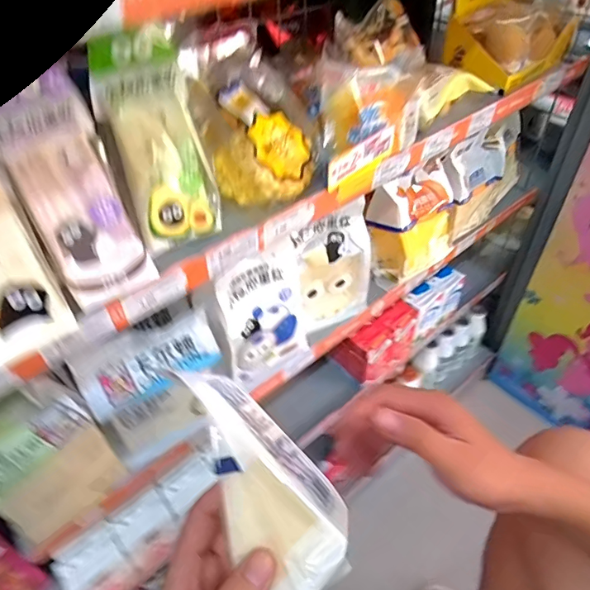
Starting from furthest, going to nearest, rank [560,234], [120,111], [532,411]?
[532,411], [560,234], [120,111]

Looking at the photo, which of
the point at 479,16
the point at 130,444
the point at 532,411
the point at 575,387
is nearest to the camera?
the point at 130,444

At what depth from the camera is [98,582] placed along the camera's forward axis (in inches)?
22.20

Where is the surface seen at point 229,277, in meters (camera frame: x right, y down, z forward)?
(-0.068, -0.018, 0.492)

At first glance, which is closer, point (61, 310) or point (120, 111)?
point (61, 310)

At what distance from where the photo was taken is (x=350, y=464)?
376 mm

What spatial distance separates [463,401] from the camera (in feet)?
4.097

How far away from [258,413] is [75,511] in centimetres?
28.7

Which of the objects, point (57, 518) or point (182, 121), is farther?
point (57, 518)

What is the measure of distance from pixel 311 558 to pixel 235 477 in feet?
0.182

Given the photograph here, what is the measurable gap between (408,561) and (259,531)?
79.9cm

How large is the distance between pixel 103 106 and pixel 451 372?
957mm

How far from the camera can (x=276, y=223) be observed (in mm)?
428

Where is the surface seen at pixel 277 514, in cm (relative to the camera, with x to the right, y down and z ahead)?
(-0.9, 11.4, 24.8)

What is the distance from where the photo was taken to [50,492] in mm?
443

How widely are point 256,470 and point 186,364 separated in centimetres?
25.3

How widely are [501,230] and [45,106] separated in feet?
3.264

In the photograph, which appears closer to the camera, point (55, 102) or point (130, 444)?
point (55, 102)

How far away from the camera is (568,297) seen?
0.939 m

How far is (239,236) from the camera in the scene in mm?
407

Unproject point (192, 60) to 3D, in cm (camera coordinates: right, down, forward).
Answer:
(-9.2, -21.0, 42.9)

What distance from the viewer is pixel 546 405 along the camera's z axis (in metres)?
1.125

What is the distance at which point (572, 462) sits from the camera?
1.514 feet
